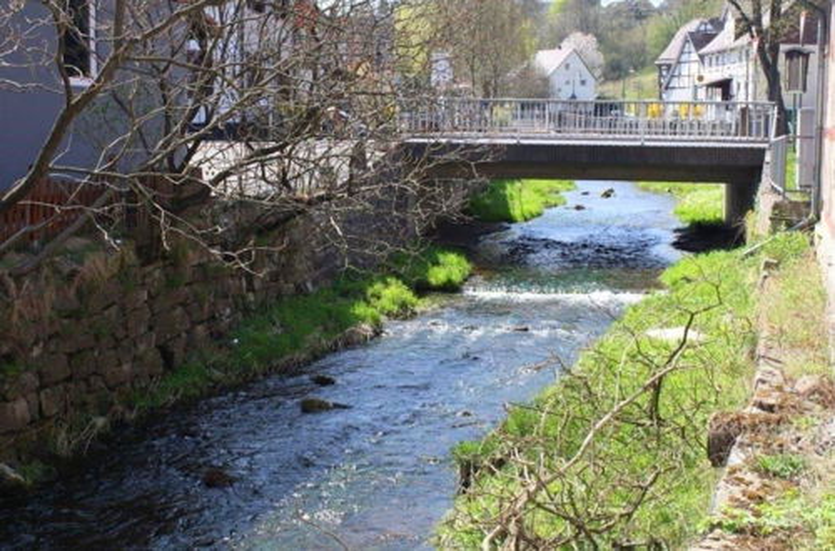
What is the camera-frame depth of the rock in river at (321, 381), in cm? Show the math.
Edges: (311, 380), (336, 380)
Physical size parallel to the image plane ≈ 33.1 cm
Size in pixels = 336 − 311 = 25 px
Focal length ≈ 1120 px
Depth = focal length × physical size / size in pixels = 1120 × 33.1 / 25 = 1482.9 cm
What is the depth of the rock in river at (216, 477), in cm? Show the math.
Edges: (201, 478), (236, 478)
Physical size parallel to the image plane ≈ 33.7 cm
Size in pixels = 236 − 201 = 35 px
Depth = focal length × physical size / size in pixels = 1120 × 33.7 / 35 = 1078.4 cm
